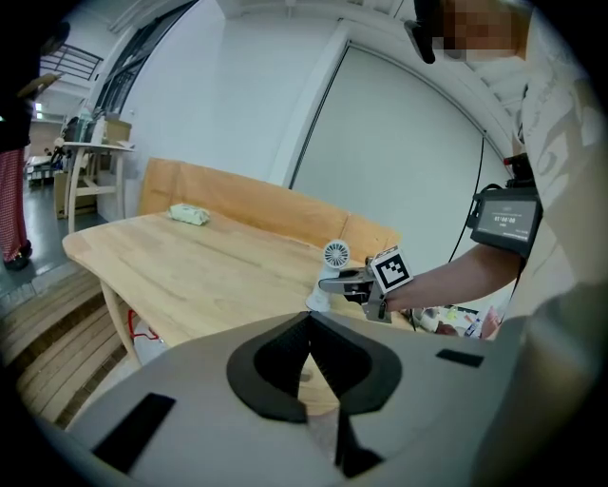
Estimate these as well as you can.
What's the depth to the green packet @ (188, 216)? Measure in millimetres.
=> About 512mm from the camera.
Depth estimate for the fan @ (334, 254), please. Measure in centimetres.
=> About 30.4cm from the camera.
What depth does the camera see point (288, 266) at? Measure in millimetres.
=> 506mm, roughly.
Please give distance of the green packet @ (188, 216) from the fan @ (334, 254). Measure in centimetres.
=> Estimated: 61.9cm.
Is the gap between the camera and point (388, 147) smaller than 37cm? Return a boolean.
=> False
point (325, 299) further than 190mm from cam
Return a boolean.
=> True
